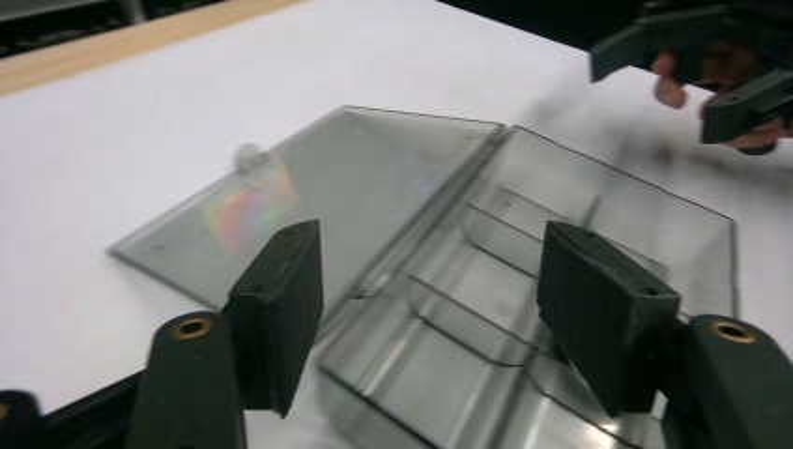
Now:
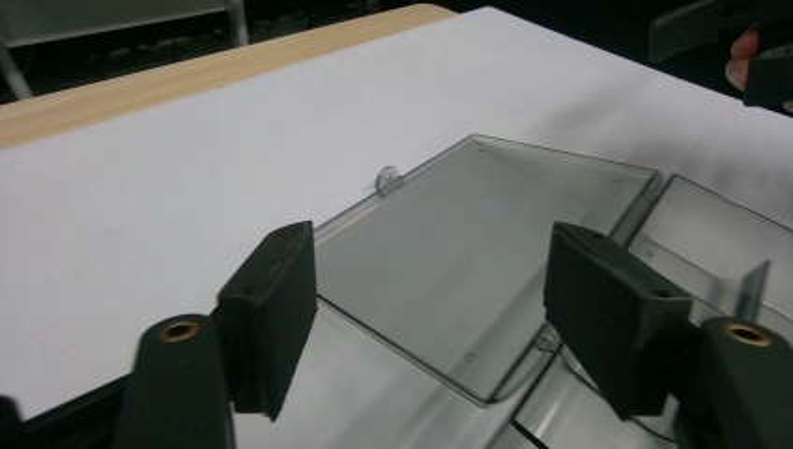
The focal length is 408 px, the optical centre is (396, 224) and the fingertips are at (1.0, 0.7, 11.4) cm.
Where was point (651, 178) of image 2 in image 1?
[494, 131]
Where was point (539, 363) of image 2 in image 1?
[351, 310]
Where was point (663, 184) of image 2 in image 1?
[501, 135]
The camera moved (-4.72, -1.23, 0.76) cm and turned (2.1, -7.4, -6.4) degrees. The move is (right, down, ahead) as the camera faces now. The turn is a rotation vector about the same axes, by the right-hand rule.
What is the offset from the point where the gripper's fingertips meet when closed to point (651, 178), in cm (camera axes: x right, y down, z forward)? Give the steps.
In image 1: (494, 131)
Lens distortion: small
Corrected for the turn = (494, 131) rotated by (-2.1, 7.4, 6.4) degrees = (560, 158)
Parallax in x = 560 - 651 = -91 px
Pixels from centre = 560 - 396 = 164 px
Depth = (focal length · move right - pixels from centre · move ahead) / parallax = (408 · (-4.72) - 164 · 0.76) / (-91) = (-1925.76 - 124.64) / (-91) = -2050.4 / (-91) = 22.5 cm
Right of the camera ≈ 14.2 cm
Down from the camera ≈ -2.6 cm
Offset = (right, down, depth) - fingertips = (14.2, -2.6, 22.5) - (1.0, 0.7, 11.4) = (13.2, -3.3, 11.1) cm
Between the fingers? no
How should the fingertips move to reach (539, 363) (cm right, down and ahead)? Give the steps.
In image 1: (351, 310)
Lens distortion: small
Corrected for the turn = (351, 310) rotated by (-2.1, 7.4, 6.4) degrees = (393, 322)
Parallax in x = 393 - 539 = -146 px
Pixels from centre = 393 - 396 = -3 px
Depth = (focal length · move right - pixels from centre · move ahead) / parallax = (408 · (-4.72) - (-3) · 0.76) / (-146) = (-1925.76 - (-2.28)) / (-146) = -1923.48 / (-146) = 13.2 cm
Right of the camera = (x - centre x) · depth / focal length = (539 - 396) · 13.2 / 408 = 4.6 cm
Down from the camera = (y - centre y) · depth / focal length = (363 - 224) · 13.2 / 408 = 4.5 cm
Offset = (right, down, depth) - fingertips = (4.6, 4.5, 13.2) - (1.0, 0.7, 11.4) = (3.6, 3.8, 1.8) cm
Between the fingers? no
